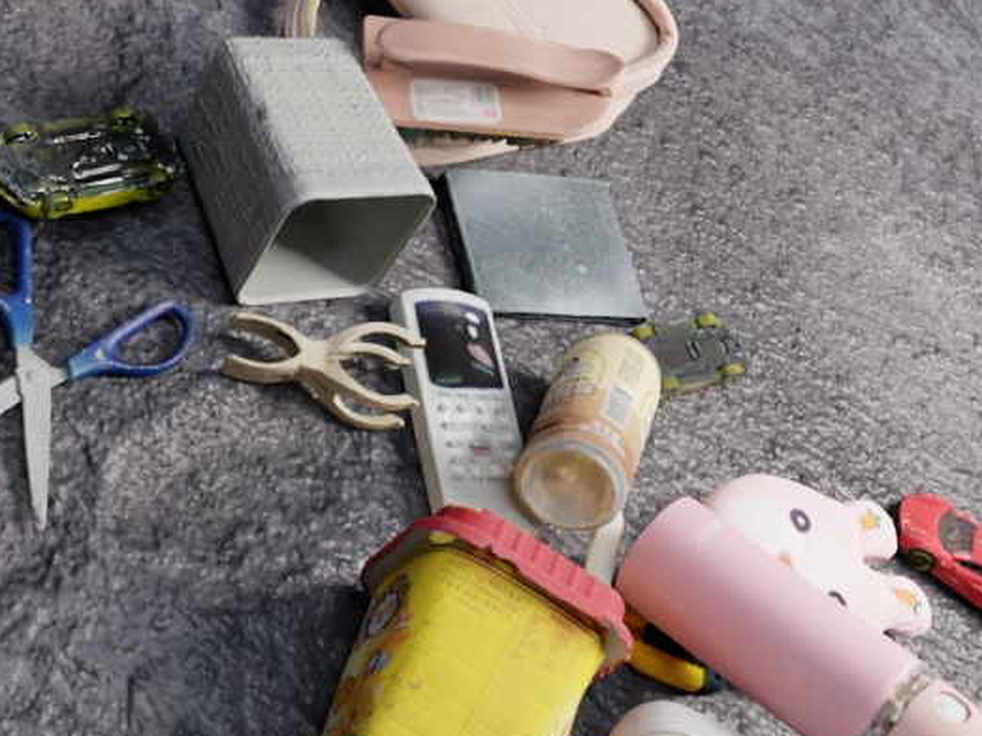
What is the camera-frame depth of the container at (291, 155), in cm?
90.1
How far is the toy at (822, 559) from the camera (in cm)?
96.3
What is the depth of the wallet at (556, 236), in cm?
101.2
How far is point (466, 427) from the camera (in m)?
0.904
